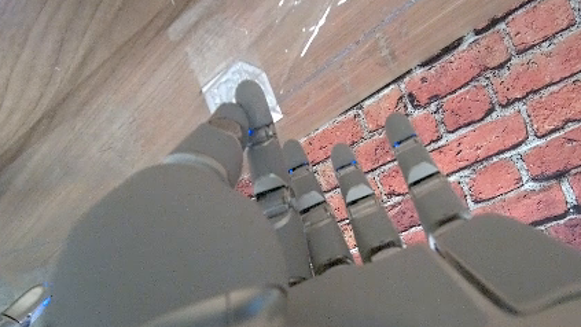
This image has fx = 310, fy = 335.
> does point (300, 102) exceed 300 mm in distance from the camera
Yep
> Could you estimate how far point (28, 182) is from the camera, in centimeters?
About 35.9 cm
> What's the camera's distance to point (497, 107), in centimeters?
About 55.6 cm
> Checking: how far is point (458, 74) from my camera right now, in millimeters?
About 584 mm
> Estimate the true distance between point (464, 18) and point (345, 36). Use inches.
About 9.9 in
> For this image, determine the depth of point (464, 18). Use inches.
About 19.5 in
